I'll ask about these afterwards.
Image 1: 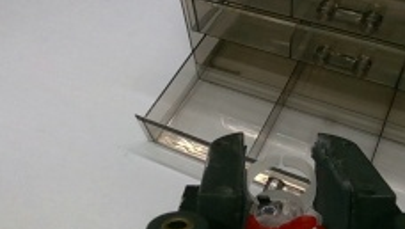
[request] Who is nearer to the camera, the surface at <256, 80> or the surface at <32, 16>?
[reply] Depth-wise, of the surface at <256, 80> and the surface at <32, 16>, the nearer is the surface at <256, 80>.
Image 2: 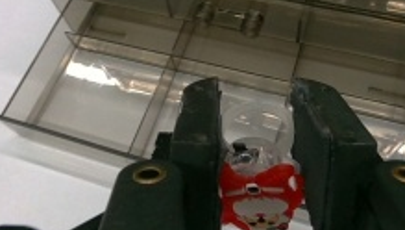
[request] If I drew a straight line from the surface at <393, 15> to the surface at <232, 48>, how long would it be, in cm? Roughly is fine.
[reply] The real-world distance between the surface at <393, 15> and the surface at <232, 48> is approximately 11 centimeters.
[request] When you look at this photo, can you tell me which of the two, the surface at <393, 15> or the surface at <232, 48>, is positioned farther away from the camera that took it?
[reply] Of the surface at <393, 15> and the surface at <232, 48>, the one with the larger depth is the surface at <232, 48>.
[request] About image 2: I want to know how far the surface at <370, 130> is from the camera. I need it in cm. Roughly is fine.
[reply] Measured from the camera, the surface at <370, 130> is 22 centimeters away.
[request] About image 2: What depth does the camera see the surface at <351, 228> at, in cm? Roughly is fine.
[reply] The camera sees the surface at <351, 228> at a depth of 8 centimeters.
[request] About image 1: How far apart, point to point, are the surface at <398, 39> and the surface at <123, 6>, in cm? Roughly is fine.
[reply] As the crow flies, the surface at <398, 39> to the surface at <123, 6> is 27 centimeters.
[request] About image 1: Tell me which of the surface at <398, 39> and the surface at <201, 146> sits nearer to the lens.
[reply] Looking at the surface at <398, 39> and the surface at <201, 146>, the camera sits closer to the surface at <398, 39>.
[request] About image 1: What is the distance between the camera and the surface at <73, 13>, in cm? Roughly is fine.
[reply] Relative to the camera, the surface at <73, 13> sits at a depth of 40 centimeters.
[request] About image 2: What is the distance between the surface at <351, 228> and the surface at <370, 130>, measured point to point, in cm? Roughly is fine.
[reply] The distance separating the surface at <351, 228> and the surface at <370, 130> is roughly 16 centimeters.
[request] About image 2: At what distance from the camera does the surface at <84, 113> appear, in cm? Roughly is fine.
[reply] The distance between the lens and the surface at <84, 113> is 25 centimeters.
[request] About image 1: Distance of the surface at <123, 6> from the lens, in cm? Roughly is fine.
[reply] Seen from the camera, the surface at <123, 6> lies at a depth of 39 centimeters.
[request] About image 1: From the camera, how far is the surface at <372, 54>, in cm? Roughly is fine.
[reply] Judging by eye, the surface at <372, 54> is 22 centimeters from the camera.
